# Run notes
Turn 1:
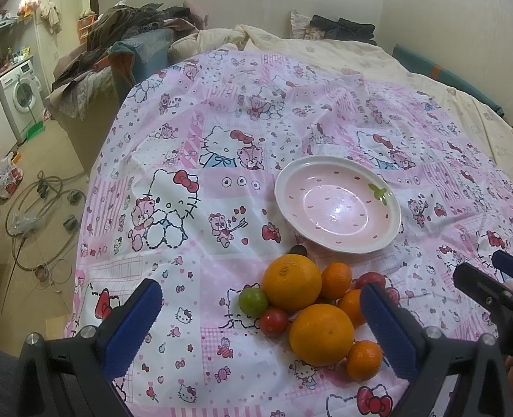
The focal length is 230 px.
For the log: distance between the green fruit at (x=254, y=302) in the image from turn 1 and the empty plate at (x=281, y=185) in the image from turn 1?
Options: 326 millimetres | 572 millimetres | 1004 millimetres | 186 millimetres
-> 186 millimetres
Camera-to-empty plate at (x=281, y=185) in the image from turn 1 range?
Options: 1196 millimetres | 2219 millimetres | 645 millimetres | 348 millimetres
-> 348 millimetres
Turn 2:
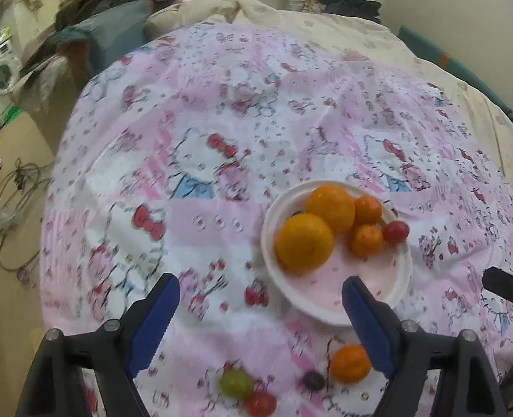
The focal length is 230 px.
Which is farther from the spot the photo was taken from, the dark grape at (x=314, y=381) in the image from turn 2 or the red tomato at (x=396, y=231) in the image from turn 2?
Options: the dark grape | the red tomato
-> the red tomato
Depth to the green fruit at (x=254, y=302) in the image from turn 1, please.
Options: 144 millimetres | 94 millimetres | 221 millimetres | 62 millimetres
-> 221 millimetres
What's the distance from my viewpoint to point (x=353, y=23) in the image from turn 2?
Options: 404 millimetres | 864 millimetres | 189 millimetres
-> 864 millimetres
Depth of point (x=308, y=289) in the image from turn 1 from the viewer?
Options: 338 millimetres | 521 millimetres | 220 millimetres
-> 220 millimetres
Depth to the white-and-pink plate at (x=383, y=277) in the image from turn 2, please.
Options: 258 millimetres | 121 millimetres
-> 258 millimetres
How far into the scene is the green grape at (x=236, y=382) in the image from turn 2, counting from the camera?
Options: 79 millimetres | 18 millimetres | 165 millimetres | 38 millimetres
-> 165 millimetres
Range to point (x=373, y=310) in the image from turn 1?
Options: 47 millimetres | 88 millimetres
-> 88 millimetres
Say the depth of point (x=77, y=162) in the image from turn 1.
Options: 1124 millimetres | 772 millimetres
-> 1124 millimetres
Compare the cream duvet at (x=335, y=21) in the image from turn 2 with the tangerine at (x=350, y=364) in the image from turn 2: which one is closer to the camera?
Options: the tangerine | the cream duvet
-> the tangerine
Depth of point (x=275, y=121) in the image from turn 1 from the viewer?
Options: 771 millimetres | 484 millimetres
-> 484 millimetres
